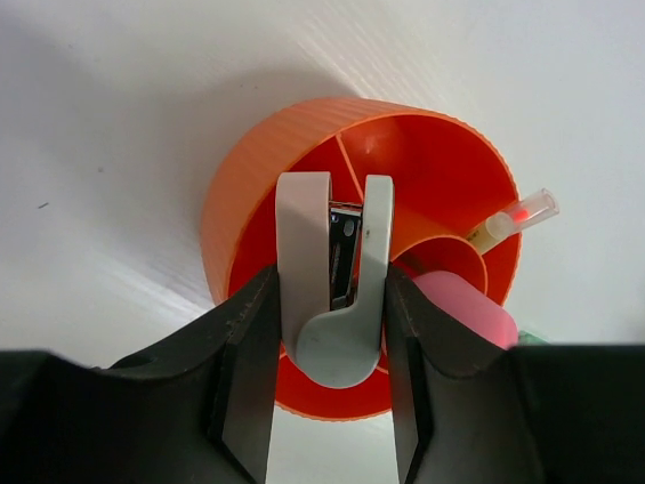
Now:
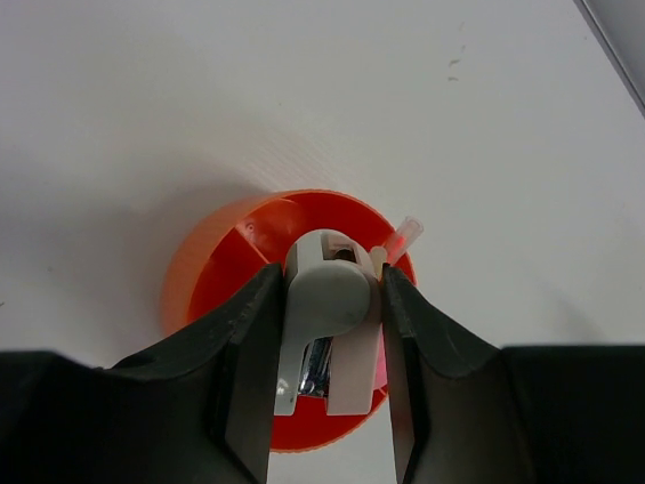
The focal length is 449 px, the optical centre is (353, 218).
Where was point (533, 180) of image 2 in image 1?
out of view
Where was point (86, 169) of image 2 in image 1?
[140, 51]
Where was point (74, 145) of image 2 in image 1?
[127, 16]
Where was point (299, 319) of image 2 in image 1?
moved
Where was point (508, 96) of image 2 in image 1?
out of view
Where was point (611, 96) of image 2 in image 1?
out of view
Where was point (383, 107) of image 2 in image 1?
[520, 11]
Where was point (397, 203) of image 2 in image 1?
[506, 139]
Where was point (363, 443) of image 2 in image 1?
hidden
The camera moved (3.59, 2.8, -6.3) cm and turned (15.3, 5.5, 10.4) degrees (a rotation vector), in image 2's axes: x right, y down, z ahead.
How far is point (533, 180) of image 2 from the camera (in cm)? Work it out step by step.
In image 1: out of view, so can't triangulate
Depth ~ 51.4 cm
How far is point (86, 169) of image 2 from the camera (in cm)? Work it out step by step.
In image 1: (140, 51)
Lens distortion: small
Corrected for the turn = (140, 51) rotated by (-15.3, -5.5, -10.4) degrees = (81, 216)
Shift in y = 216 - 169 = 47 px
Pixels from centre = 216 - 218 = -2 px
Depth = (focal length * move down - pixels from centre * move ahead) / shift = (449 * 2.8 - (-2) * (-6.3)) / 47 = (1257.2 - 12.6) / 47 = 1244.6 / 47 = 26.5 cm
